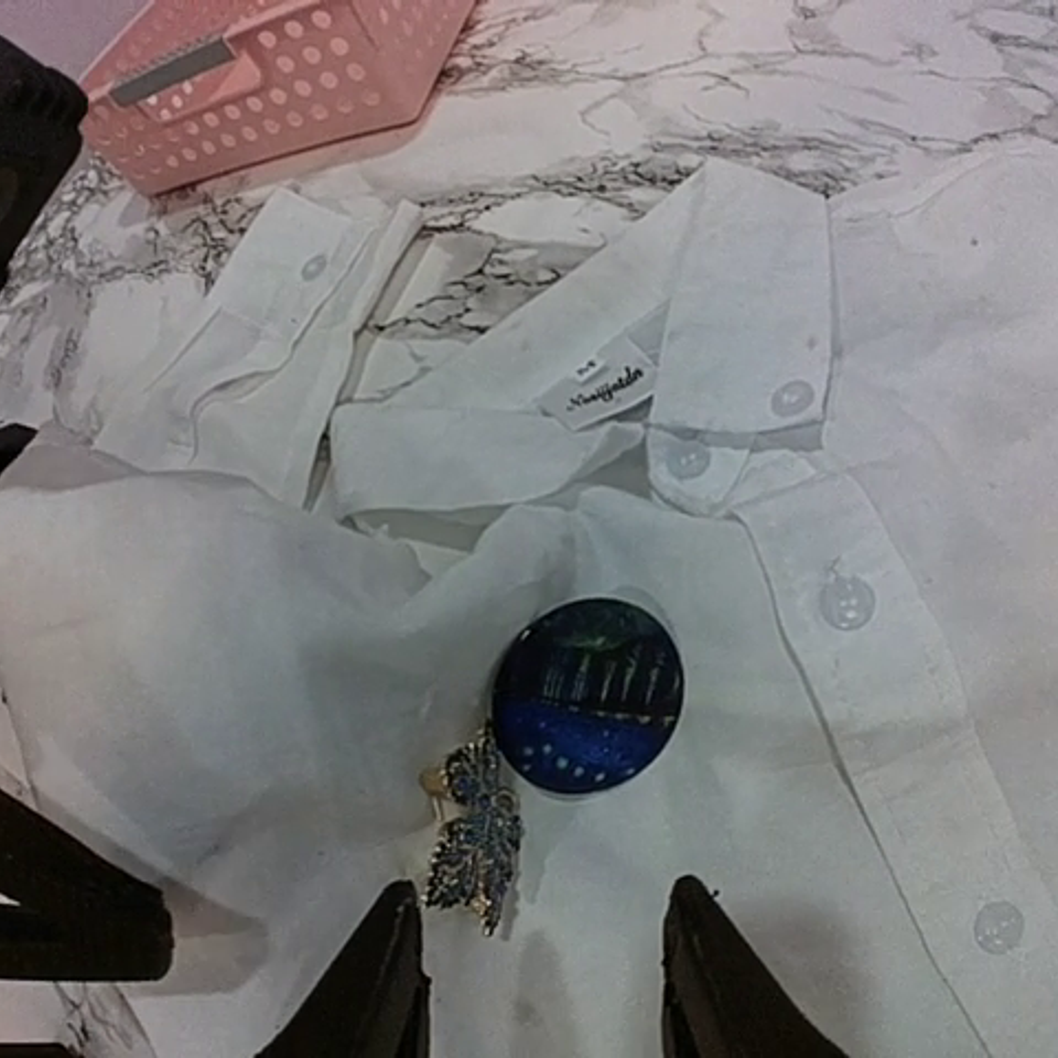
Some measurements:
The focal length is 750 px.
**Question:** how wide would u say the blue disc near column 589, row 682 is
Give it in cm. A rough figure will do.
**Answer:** Around 4 cm across.

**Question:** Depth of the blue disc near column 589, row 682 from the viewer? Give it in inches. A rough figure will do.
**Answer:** 7 in, roughly.

